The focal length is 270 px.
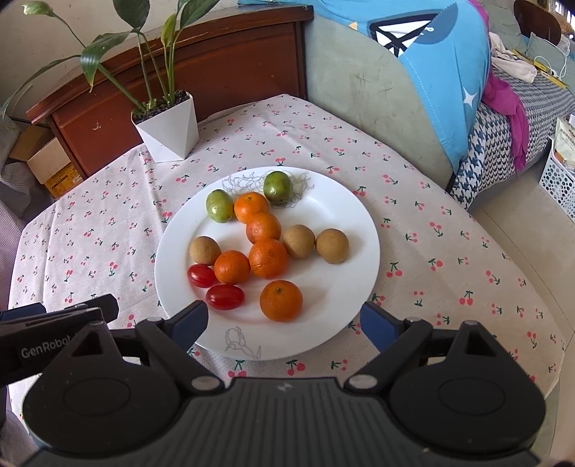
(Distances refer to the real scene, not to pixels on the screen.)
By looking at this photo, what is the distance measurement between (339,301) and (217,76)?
0.40 m

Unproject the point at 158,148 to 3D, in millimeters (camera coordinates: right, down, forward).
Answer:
(-179, -133, 336)

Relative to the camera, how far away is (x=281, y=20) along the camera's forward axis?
12.95 inches

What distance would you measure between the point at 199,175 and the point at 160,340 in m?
0.29

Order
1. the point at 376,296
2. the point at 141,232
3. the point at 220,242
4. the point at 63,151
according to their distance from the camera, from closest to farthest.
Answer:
the point at 376,296 < the point at 220,242 < the point at 141,232 < the point at 63,151

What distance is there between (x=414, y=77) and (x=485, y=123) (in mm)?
178

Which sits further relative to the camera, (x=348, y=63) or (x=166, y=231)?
(x=348, y=63)

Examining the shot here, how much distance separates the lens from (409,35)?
221mm

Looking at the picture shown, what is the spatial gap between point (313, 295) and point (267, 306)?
4.1cm

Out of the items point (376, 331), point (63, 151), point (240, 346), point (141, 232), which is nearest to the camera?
point (376, 331)

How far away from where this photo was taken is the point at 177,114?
311mm

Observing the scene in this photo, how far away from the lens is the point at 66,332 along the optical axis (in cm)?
8.7

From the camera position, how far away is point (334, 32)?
1.066ft

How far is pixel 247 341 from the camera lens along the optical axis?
0.610ft

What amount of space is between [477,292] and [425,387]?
0.670 ft

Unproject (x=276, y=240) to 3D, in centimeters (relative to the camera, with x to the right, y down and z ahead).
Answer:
(-0.6, -0.1, 23.0)

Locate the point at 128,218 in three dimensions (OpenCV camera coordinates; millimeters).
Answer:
(-195, -29, 295)

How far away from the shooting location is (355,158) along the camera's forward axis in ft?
1.02

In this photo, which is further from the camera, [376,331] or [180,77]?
[180,77]

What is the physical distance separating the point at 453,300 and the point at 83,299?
1.217 ft

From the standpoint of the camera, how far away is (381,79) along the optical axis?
30.6 centimetres

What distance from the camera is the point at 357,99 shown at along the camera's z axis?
0.38 m

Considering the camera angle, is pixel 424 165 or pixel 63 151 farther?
pixel 63 151
